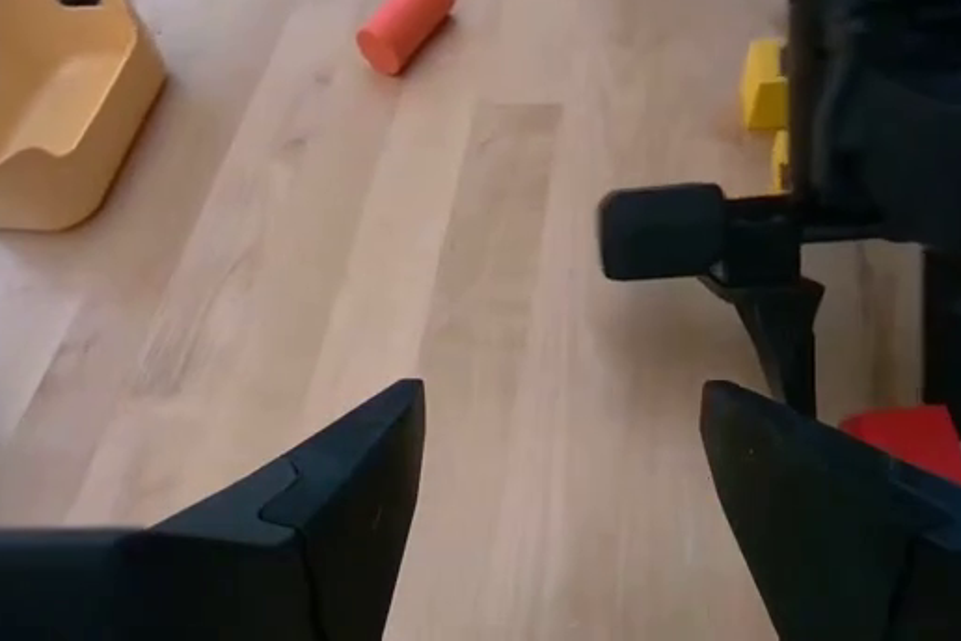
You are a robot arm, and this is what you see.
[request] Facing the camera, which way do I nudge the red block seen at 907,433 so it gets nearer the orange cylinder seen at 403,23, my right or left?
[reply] right
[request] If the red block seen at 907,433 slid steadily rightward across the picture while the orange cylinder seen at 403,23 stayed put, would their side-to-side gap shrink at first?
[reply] no
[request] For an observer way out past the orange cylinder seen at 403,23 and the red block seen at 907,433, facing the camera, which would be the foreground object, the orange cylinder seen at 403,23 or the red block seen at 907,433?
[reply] the orange cylinder
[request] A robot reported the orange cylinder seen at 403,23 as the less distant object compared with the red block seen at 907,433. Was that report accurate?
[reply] no
